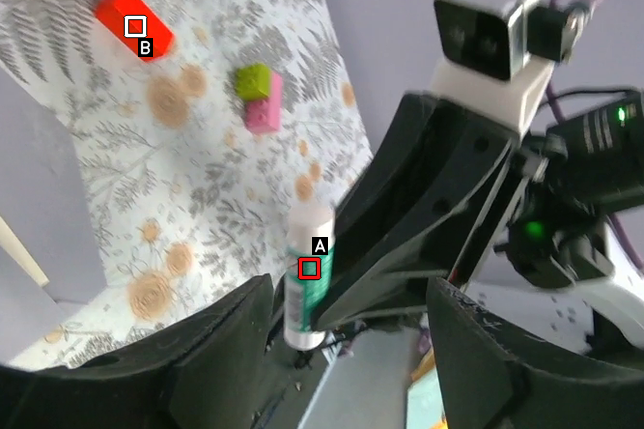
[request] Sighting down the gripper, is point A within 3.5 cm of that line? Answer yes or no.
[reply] Yes
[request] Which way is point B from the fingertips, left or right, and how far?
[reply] 16.8 cm to the left
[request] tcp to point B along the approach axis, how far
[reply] 24.7 cm
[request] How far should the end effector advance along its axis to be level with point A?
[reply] 1.7 cm
